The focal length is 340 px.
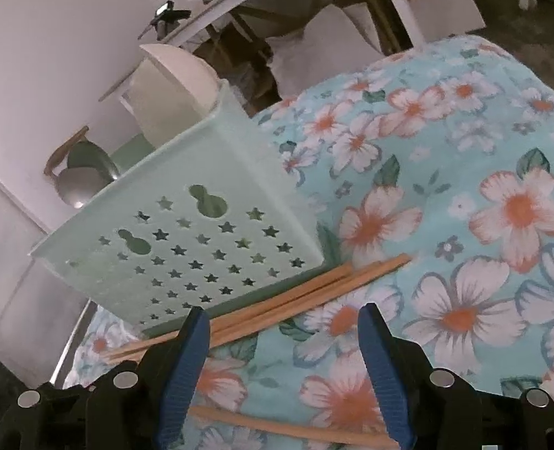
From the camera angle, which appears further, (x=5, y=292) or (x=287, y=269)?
(x=5, y=292)

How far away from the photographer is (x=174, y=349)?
0.09 m

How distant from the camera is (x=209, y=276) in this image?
0.21 m

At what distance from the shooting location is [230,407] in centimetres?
18.5

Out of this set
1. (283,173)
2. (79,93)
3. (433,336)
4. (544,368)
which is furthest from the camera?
(79,93)

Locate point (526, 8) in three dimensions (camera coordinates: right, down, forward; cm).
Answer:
(137.0, -122.0, 121.2)

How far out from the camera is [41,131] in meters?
1.44

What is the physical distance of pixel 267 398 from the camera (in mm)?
179

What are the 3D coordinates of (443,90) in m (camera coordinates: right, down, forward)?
(0.148, -0.122, 0.264)

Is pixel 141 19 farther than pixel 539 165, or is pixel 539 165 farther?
pixel 141 19

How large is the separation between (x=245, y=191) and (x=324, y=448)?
0.14 meters

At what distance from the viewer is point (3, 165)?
127.1cm

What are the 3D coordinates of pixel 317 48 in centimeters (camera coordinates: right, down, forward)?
(16.9, -76.1, 132.6)

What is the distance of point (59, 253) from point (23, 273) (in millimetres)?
1704

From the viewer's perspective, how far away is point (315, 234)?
0.22 m

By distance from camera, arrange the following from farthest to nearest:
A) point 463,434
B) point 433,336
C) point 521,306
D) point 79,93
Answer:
1. point 79,93
2. point 433,336
3. point 521,306
4. point 463,434

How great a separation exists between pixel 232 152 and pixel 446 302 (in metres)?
0.13

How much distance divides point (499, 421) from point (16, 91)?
6.741 ft

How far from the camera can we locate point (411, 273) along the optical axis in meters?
0.18

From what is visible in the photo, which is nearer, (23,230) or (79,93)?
(23,230)

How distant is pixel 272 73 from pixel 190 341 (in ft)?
4.83

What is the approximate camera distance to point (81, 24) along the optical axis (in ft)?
5.36

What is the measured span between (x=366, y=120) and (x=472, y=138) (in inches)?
4.26
